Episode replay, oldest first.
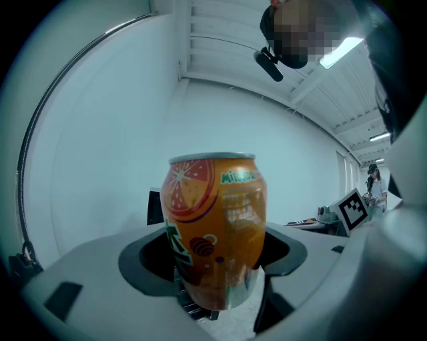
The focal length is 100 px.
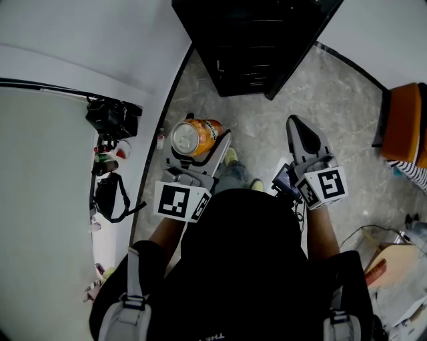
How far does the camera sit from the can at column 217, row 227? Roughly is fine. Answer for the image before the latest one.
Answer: 6 cm
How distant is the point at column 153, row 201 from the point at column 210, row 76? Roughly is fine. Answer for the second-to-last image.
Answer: 188 cm
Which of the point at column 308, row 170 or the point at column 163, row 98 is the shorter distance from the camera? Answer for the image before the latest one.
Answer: the point at column 163, row 98
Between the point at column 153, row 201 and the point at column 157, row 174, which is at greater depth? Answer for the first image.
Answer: the point at column 157, row 174
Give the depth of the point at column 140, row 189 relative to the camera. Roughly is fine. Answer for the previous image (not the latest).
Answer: 81 cm
